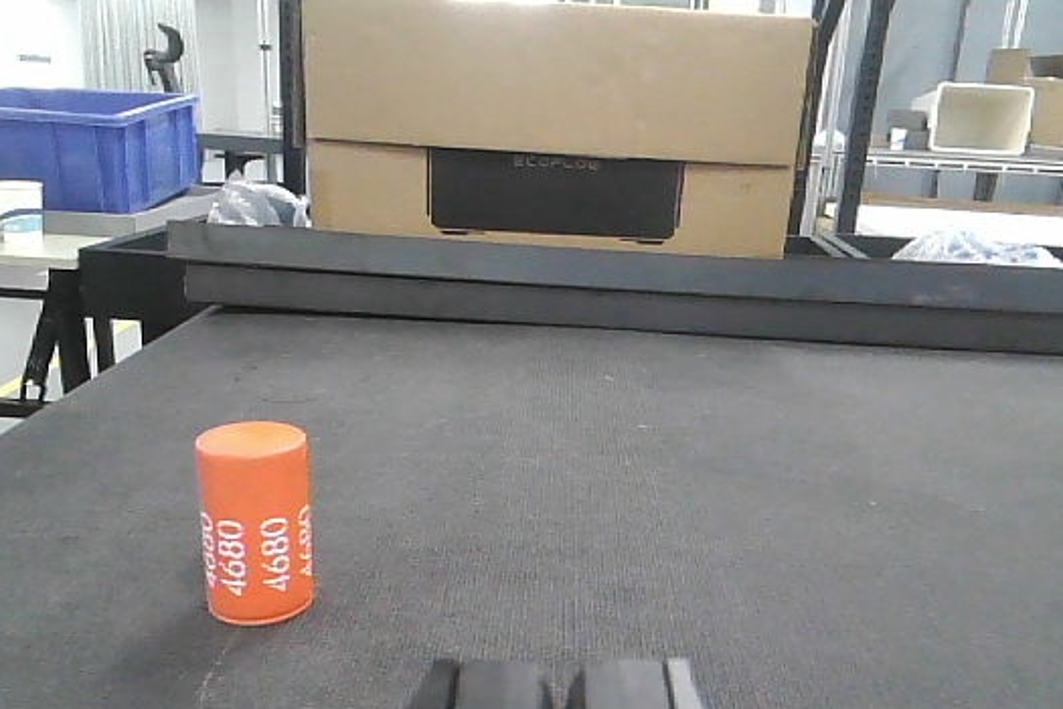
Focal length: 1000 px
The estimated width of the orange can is 44 mm.
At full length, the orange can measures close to 86 mm.
